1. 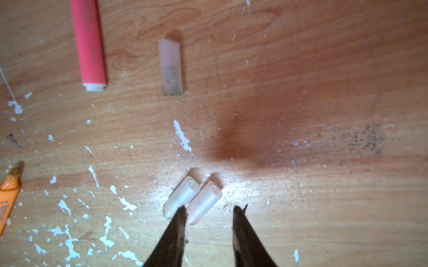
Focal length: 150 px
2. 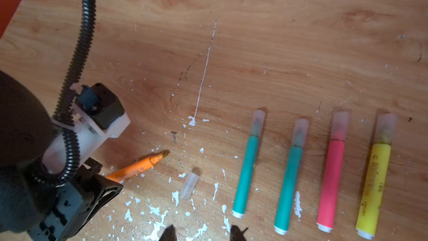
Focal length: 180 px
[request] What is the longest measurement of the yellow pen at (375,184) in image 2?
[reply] 13.6 centimeters
